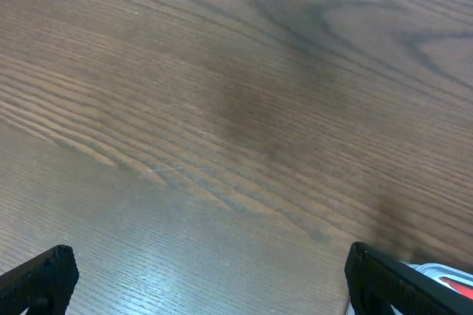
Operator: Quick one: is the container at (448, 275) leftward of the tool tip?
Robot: no
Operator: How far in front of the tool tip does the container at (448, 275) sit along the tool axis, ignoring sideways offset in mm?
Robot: 128 mm
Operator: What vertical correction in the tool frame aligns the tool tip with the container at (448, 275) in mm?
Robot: down 154 mm
